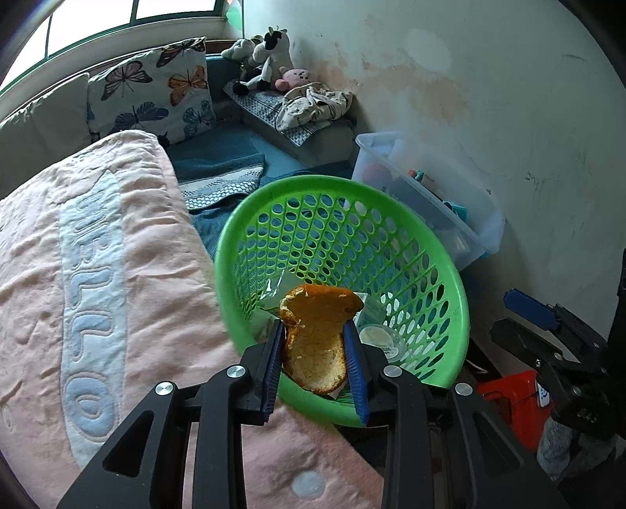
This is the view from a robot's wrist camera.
<question>Check which of the surface at 425,380 and the surface at 184,311 is farther from the camera. Answer in a sentence.</question>
<answer>Between the surface at 425,380 and the surface at 184,311, the object deeper in the scene is the surface at 425,380.</answer>
<question>Check which of the surface at 112,245 and the surface at 461,393 is farther from the camera. Answer in a sentence.</question>
<answer>Between the surface at 112,245 and the surface at 461,393, the object deeper in the scene is the surface at 112,245.</answer>
<question>Check which of the surface at 248,134 and the surface at 117,160 is farther from the camera. Answer in a sentence.</question>
<answer>Between the surface at 248,134 and the surface at 117,160, the object deeper in the scene is the surface at 248,134.</answer>
<question>Quick sanity check: the surface at 128,242 more than 9 cm out from the camera? Yes or no?</question>
<answer>yes</answer>
<question>Please estimate how far the surface at 112,245 lies from the surface at 128,242. (Unit: cm) Answer in a sentence.</question>
<answer>The segment joining the surface at 112,245 and the surface at 128,242 has a length of 2.1 cm.</answer>
